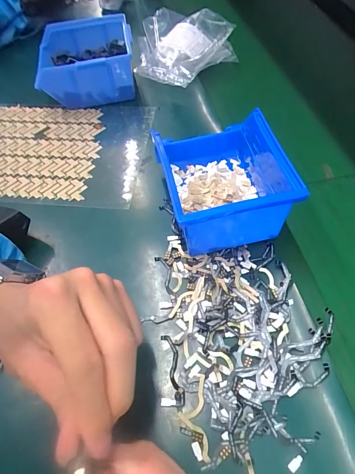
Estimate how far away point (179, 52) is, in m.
0.48
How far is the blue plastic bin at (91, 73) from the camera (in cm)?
46.1
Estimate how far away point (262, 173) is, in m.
0.27
